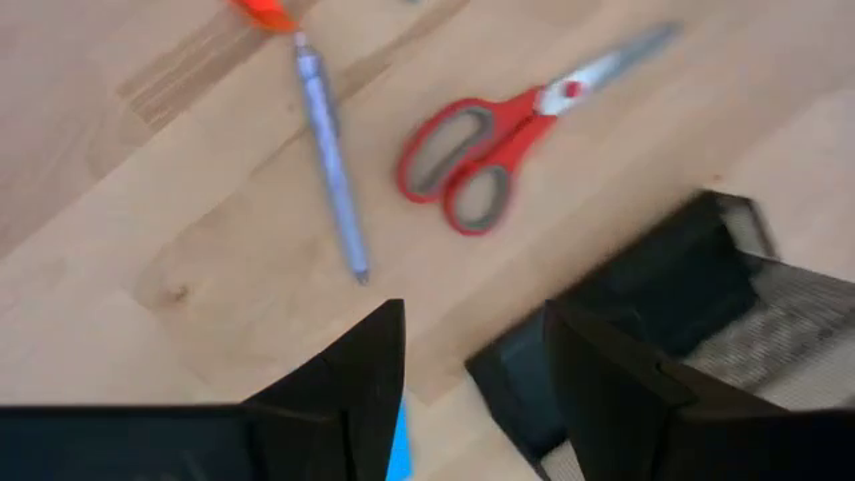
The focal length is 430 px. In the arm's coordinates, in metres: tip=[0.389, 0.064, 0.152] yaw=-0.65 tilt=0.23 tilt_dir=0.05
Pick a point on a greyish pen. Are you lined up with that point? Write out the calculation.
Greyish pen: at (310, 62)
Where the gripper would land: (399, 218)
Offset right in the image ~ -0.047 m
Offset up in the image ~ 0.087 m
Image right, in the arm's axes = (cos(yaw), sin(yaw)) = (cos(-0.65), sin(-0.65)) = (0.796, -0.605)
Image up, in the arm's axes = (-sin(yaw), cos(yaw)) = (0.605, 0.796)
Move = offset right * image right + offset up * image up = -0.047 * (0.796, -0.605) + 0.087 * (0.605, 0.796) = (0.015, 0.098) m
Goal = tip + move = (0.389, 0.064) + (0.015, 0.098) = (0.404, 0.162) m
Distance to move = sqrt(0.015**2 + 0.098**2) = 0.099 m
Lined up (within 0.02 m)? 0.099 >= 0.02, so no
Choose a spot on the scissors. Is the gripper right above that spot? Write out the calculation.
Scissors: at (468, 175)
Where the gripper would land: (399, 218)
Offset right in the image ~ 0.040 m
Offset up in the image ~ 0.027 m
Image right, in the arm's axes = (cos(yaw), sin(yaw)) = (cos(-0.65), sin(-0.65)) = (0.796, -0.605)
Image up, in the arm's axes = (-sin(yaw), cos(yaw)) = (0.605, 0.796)
Move = offset right * image right + offset up * image up = 0.040 * (0.796, -0.605) + 0.027 * (0.605, 0.796) = (0.048, -0.003) m
Goal = tip + move = (0.389, 0.064) + (0.048, -0.003) = (0.437, 0.061) m
Distance to move = sqrt(0.048**2 + (-0.003)**2) = 0.048 m
Lined up (within 0.02 m)? 0.048 >= 0.02, so no
